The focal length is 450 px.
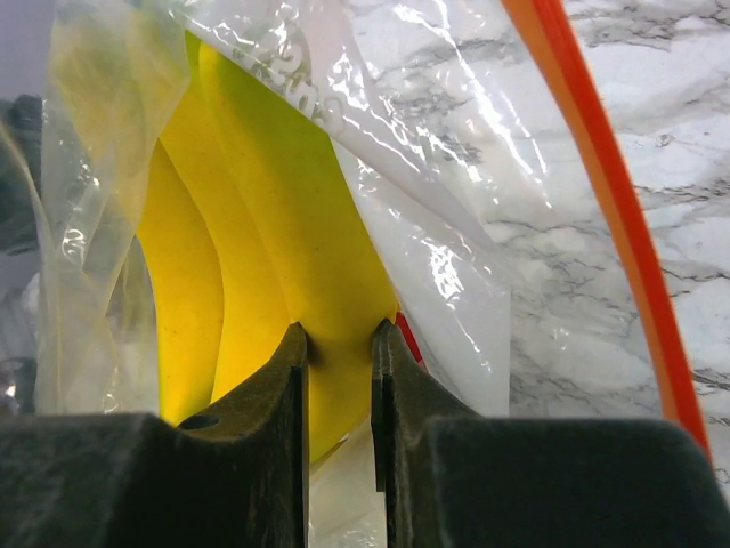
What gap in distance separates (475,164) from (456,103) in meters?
0.06

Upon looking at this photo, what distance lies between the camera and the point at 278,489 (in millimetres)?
83

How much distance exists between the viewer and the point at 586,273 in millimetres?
236

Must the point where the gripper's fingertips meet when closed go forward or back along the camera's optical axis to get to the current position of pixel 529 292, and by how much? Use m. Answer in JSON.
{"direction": "forward", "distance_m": 0.099}

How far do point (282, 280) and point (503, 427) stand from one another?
118 mm

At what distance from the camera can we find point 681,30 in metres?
0.26

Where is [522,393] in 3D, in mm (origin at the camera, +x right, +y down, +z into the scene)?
(80, 60, 231)

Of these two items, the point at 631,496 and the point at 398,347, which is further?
the point at 398,347

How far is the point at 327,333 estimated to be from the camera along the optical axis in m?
0.14

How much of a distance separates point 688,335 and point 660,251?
4.3 centimetres

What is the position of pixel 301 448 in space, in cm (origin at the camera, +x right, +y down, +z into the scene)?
(-1.6, 4.3, 11.2)

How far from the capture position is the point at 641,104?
9.97 inches

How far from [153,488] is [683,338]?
0.756 feet

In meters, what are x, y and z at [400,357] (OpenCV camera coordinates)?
(0.008, 0.020, 0.110)

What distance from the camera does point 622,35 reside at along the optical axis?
276 millimetres

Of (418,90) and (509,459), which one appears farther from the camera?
(418,90)

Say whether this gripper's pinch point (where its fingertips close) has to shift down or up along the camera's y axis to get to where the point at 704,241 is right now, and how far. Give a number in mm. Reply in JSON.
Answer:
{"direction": "up", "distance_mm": 35}

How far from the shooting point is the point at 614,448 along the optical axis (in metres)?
0.03

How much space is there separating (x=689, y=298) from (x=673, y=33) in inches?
6.42

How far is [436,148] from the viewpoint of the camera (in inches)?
12.69

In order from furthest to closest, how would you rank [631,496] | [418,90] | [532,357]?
[418,90]
[532,357]
[631,496]

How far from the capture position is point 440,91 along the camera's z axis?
0.34m

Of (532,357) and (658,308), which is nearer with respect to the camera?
(658,308)

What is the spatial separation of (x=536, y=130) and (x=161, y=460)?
0.967 feet

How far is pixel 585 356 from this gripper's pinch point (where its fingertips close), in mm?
138

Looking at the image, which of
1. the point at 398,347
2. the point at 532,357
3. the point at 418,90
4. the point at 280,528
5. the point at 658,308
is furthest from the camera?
the point at 418,90

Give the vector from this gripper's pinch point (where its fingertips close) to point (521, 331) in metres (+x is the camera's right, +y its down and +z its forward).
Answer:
(0.091, 0.012, 0.094)
